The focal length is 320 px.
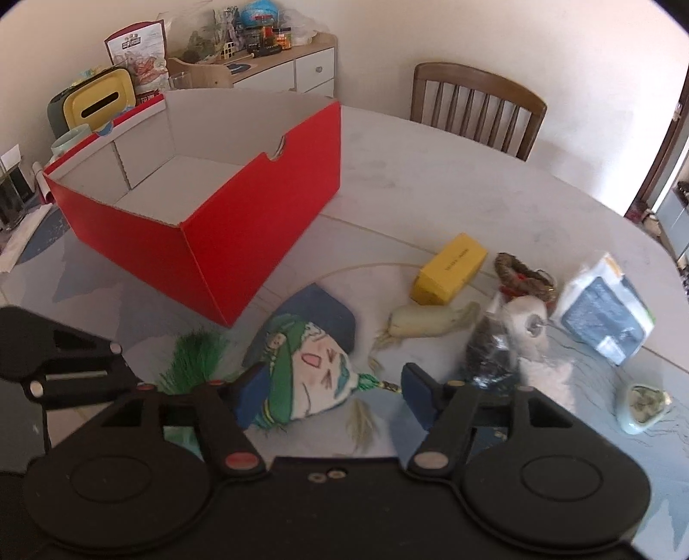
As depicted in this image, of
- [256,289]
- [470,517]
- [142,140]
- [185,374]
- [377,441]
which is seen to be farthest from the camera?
[142,140]

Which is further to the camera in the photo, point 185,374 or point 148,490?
point 185,374

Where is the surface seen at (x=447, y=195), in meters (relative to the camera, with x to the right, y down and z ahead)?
(0.131, -0.118, 0.357)

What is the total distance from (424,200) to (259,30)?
931 mm

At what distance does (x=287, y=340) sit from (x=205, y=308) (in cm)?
8.2

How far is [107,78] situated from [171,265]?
614 millimetres

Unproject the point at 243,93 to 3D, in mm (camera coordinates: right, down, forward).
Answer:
(-108, -230, 303)

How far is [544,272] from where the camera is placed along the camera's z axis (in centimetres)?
28.8

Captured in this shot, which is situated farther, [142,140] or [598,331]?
[142,140]

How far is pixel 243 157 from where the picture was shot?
37.3 cm

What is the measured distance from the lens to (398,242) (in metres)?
0.31

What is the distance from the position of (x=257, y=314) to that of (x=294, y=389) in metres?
0.09

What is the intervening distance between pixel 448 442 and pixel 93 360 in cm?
16.4

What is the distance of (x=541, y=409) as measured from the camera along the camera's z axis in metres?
0.07

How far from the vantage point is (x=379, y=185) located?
364 mm

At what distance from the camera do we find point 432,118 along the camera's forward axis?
0.97m

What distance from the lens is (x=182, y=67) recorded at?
1.888 ft

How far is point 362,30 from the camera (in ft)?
2.83

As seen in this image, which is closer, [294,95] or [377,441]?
[377,441]

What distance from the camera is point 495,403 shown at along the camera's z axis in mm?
82

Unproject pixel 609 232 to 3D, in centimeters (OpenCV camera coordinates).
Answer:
(40.9, -9.3, 34.6)

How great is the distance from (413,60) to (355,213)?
958mm

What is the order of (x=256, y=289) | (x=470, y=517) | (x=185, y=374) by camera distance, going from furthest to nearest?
1. (x=256, y=289)
2. (x=185, y=374)
3. (x=470, y=517)
